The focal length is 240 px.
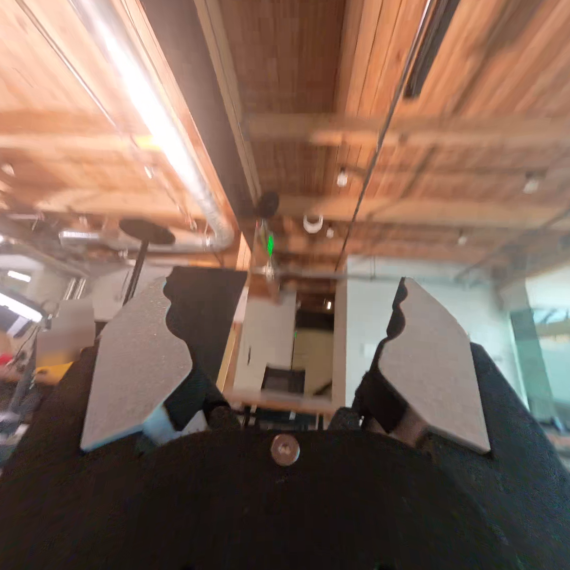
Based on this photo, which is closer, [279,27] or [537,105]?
[279,27]

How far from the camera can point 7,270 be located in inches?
192.60

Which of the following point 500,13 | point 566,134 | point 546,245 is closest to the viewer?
point 500,13

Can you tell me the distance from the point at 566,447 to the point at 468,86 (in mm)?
2878

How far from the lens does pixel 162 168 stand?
3.378 meters

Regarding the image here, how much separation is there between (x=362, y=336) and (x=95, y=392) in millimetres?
5104

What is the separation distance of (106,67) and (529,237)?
589.9 centimetres

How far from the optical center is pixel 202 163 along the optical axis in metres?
3.000

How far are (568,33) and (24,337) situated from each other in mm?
5328

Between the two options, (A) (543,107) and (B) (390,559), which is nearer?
(B) (390,559)

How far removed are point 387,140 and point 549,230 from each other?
11.533 ft

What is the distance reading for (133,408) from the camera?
0.061 meters

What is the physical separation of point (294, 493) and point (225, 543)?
13mm

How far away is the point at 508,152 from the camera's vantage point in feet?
8.756

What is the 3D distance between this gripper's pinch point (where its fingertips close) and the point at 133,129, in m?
3.296

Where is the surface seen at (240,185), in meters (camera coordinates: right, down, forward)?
(-0.479, -1.068, 2.564)

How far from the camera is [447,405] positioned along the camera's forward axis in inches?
2.46

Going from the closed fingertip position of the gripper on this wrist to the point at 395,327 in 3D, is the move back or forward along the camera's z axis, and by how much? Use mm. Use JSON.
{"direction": "back", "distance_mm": 51}

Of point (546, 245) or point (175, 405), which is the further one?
point (546, 245)

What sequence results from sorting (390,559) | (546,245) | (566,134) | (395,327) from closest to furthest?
(390,559), (395,327), (566,134), (546,245)

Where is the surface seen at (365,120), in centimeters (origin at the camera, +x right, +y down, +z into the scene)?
(80.4, -165.8, 240.4)

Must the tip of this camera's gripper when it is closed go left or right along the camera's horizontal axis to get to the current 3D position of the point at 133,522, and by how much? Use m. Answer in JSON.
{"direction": "left", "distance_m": 0.025}

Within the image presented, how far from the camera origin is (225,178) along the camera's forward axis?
2.093 meters

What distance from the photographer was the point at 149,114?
1776mm

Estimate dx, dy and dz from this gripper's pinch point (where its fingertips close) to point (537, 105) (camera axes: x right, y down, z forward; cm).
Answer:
(232.1, -164.2, 205.1)

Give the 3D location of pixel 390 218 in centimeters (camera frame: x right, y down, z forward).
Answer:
(152.3, -95.6, 346.1)

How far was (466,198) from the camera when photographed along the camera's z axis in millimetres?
3390
